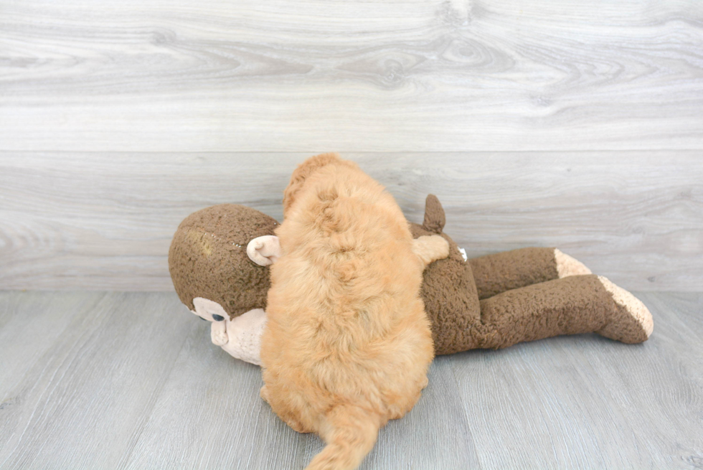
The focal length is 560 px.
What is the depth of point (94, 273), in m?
0.758
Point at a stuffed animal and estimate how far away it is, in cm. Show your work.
Pixel: (448, 288)
Edges: (168, 266), (649, 313)
Size in pixels = √((649 − 168)² + (313 − 266)²) = 483 px
Real size ≈ 52.6 cm
Distance = focal length × real size ÷ size in pixels = 560 × 52.6 ÷ 483 = 61.0 cm
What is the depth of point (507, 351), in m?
0.636
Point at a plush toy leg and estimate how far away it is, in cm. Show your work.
Pixel: (564, 312)
Edges: (480, 315), (648, 311)
Size in pixels = √((648 − 480)² + (315 − 311)²) = 168 px
Real size ≈ 18.7 cm
Distance = focal length × real size ÷ size in pixels = 560 × 18.7 ÷ 168 = 62.3 cm
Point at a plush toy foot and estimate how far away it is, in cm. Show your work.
Pixel: (627, 316)
Edges: (601, 275), (639, 342)
Size in pixels = √((639 − 601)² + (342 − 275)²) = 77 px
Real size ≈ 8.6 cm
Distance = focal length × real size ÷ size in pixels = 560 × 8.6 ÷ 77 = 62.5 cm
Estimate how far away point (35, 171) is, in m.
0.703
